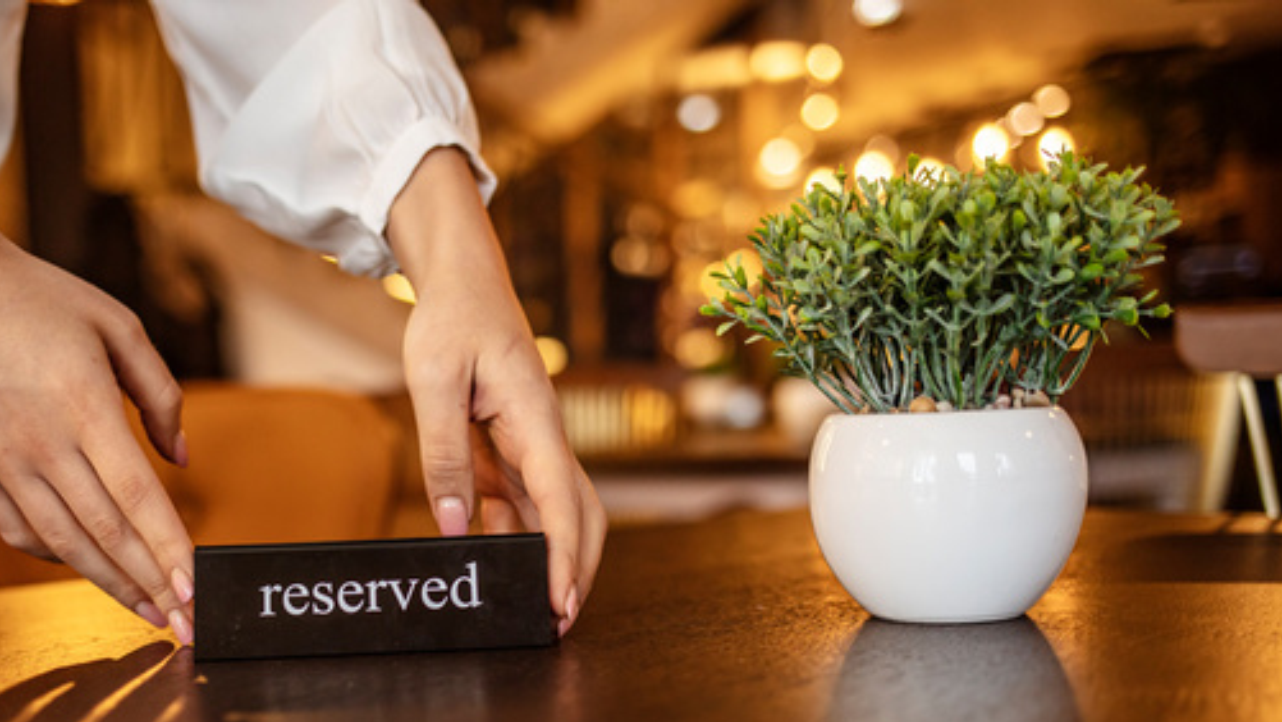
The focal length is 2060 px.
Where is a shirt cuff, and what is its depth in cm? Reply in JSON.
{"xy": [397, 180], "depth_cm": 102.4}
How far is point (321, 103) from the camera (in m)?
1.057
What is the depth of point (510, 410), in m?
0.926
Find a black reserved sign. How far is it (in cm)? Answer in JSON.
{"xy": [372, 597], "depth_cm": 85.5}
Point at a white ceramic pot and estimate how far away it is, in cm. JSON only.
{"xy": [948, 510], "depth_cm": 86.2}
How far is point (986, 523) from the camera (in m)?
0.865
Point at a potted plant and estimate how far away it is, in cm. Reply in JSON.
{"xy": [950, 364], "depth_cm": 87.6}
